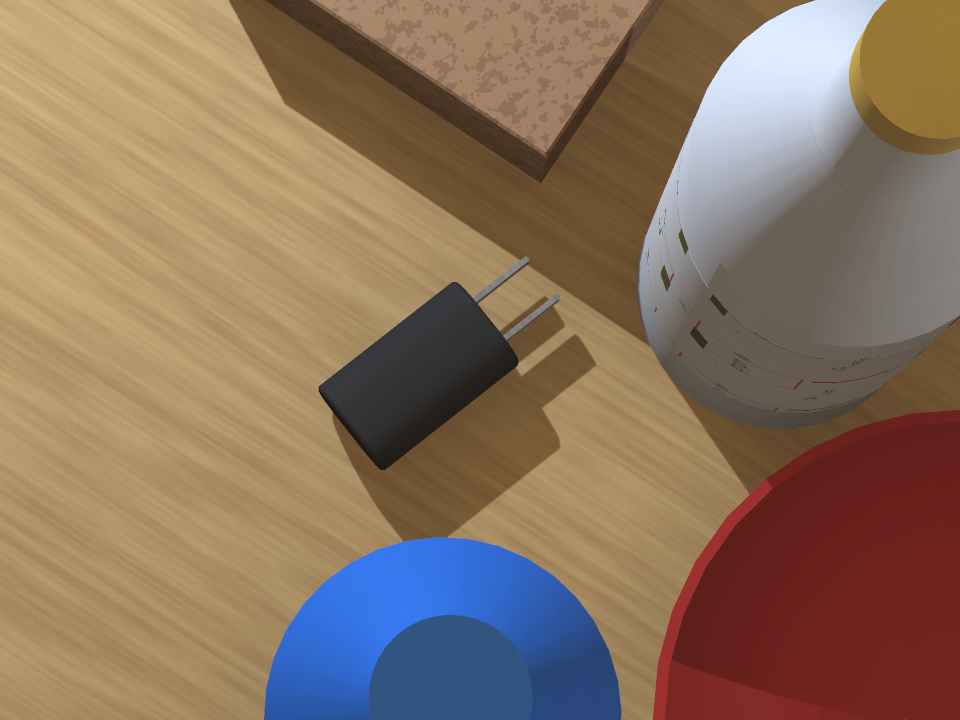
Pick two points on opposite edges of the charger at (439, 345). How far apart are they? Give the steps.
Real size: about 2.7 cm
Opposite edges: (413, 312), (478, 395)
Size in the image = sqrt((478 - 413)^2 + (395 - 312)^2) = 105 px
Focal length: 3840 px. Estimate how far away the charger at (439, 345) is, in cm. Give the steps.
Distance = focal length * real size / size in the image = 3840 * 2.7 / 105 = 98.7 cm
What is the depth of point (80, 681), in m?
1.000
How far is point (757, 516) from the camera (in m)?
0.970
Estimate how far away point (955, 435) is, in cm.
97.5
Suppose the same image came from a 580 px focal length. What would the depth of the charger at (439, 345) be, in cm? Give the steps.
Distance = focal length * real size / size in the image = 580 * 2.7 / 105 = 14.9 cm
